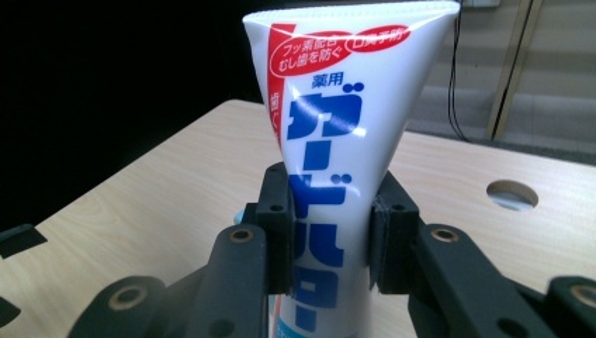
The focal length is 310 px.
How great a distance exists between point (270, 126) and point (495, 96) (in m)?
1.155

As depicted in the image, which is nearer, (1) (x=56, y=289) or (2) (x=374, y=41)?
(2) (x=374, y=41)

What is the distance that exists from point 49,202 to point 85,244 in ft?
1.803

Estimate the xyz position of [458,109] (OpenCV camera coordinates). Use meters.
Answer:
(0.737, -0.271, 1.388)

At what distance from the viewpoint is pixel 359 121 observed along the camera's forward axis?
0.225ft

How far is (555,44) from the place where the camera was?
1.071 m

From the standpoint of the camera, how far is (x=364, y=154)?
0.230ft

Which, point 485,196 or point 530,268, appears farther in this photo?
point 485,196

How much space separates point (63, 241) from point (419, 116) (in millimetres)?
1474

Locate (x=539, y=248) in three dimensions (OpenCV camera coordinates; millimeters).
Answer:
(232, 77, 291)

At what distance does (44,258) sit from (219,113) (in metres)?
0.375

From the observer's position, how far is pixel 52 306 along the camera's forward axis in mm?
334

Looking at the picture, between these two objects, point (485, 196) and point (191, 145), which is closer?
point (485, 196)

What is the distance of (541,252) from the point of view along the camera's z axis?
287 mm

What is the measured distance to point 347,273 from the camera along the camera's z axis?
8.0 centimetres

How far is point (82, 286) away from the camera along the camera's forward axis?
1.140ft

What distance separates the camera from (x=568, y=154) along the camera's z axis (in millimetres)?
1256
